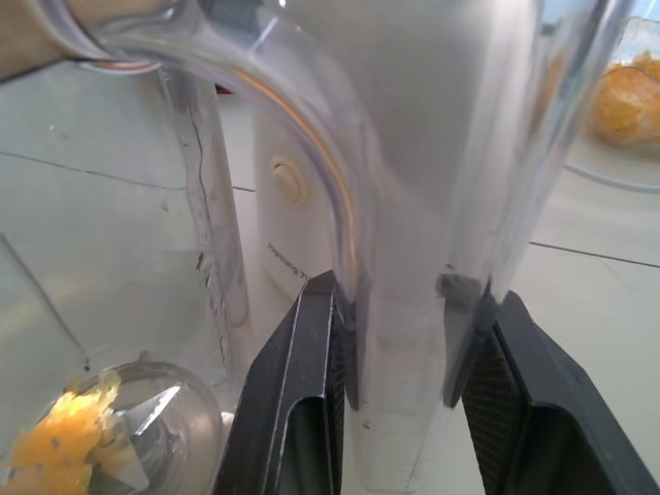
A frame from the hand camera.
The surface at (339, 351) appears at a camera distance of 0.07 m.
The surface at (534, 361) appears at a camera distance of 0.06 m.
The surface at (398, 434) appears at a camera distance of 0.09 m.
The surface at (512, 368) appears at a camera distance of 0.06 m.
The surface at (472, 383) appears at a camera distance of 0.07 m.
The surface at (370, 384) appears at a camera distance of 0.08 m.
